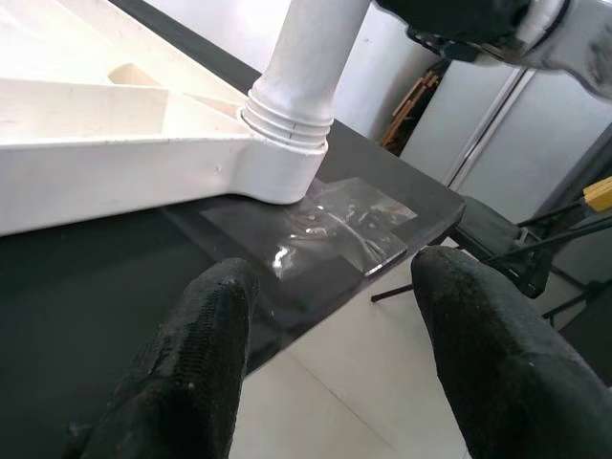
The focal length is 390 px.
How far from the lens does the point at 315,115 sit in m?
0.22

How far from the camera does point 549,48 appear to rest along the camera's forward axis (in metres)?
0.22

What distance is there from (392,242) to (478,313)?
198 mm

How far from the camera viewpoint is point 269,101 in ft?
0.70

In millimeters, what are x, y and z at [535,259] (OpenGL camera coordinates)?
(663, -88, -1129)

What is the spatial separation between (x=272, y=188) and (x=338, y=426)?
844mm

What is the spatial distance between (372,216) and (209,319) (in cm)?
23.0

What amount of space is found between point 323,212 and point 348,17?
119mm

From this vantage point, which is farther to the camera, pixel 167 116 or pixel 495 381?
pixel 167 116

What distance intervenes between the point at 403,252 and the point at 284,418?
75.9 cm

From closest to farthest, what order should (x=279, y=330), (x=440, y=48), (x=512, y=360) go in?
(x=512, y=360) → (x=279, y=330) → (x=440, y=48)

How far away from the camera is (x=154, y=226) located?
187 mm

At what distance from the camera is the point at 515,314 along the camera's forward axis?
6.6 centimetres

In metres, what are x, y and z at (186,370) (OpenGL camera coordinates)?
(-0.019, -0.022, -0.061)

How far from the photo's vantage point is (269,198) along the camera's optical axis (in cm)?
23.9

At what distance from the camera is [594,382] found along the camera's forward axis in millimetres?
57

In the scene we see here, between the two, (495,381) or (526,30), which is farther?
(526,30)

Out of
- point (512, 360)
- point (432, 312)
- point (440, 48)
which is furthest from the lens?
point (440, 48)

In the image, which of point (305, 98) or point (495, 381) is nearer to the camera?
point (495, 381)

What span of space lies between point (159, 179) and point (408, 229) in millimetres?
189

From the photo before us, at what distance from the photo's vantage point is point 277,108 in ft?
0.70

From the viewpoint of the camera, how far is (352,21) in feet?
0.64

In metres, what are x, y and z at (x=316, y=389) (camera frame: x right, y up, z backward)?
(0.024, -0.406, -0.988)
